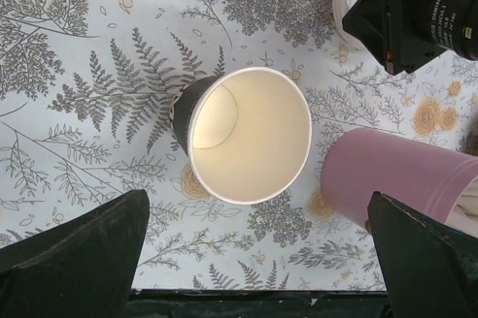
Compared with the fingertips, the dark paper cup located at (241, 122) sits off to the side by 1.9 cm to the left.
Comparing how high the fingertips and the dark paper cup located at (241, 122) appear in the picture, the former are lower.
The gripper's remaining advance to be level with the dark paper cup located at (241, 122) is 16.1 cm.
